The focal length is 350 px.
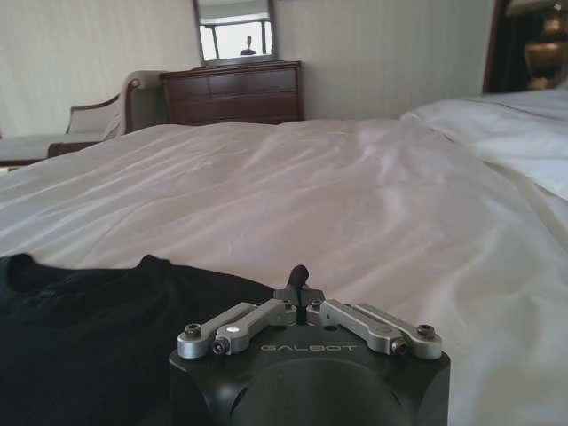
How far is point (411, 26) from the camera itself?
292.0 centimetres

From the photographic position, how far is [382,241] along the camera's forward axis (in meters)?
0.42

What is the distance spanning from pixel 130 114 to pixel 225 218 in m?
2.62

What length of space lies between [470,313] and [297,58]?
319.7 centimetres

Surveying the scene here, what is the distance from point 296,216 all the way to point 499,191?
1.033ft

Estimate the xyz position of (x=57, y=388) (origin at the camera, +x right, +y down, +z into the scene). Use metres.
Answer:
(-0.156, 0.121, 0.241)

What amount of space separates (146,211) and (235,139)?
57.3cm

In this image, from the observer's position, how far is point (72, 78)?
3381 millimetres

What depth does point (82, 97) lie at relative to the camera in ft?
11.29

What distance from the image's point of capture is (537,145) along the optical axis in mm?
610

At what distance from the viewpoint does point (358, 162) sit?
71.6cm

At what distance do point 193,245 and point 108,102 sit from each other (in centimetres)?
350.8

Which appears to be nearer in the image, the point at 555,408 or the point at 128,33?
the point at 555,408

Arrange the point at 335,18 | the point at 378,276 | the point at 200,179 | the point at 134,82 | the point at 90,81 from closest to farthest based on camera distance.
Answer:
1. the point at 378,276
2. the point at 200,179
3. the point at 134,82
4. the point at 335,18
5. the point at 90,81

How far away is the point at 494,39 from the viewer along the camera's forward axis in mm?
2775

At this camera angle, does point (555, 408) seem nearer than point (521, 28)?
Yes

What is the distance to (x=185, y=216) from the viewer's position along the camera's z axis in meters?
0.51

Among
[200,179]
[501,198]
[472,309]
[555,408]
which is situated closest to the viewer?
[555,408]

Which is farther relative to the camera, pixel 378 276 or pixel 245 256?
pixel 245 256

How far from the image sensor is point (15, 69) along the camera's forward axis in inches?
133.90

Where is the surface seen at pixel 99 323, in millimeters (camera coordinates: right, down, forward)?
(-156, 94, 300)

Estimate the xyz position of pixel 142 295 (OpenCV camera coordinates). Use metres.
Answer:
(-0.133, 0.077, 0.336)

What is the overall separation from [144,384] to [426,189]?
47.6 centimetres
